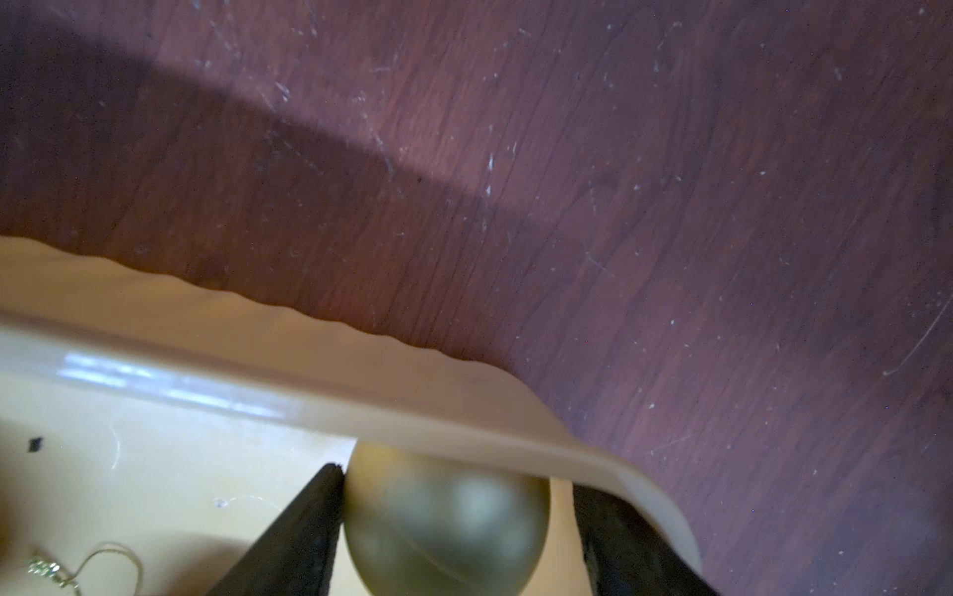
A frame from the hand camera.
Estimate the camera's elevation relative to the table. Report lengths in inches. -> 4 inches
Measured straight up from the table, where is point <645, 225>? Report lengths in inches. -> 0 inches
